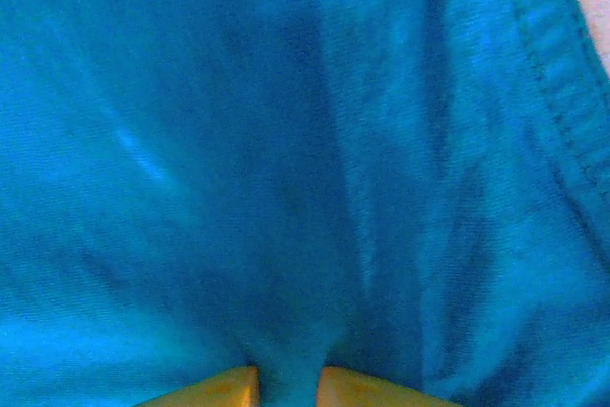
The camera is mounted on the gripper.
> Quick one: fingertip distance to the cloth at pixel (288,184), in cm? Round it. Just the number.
5
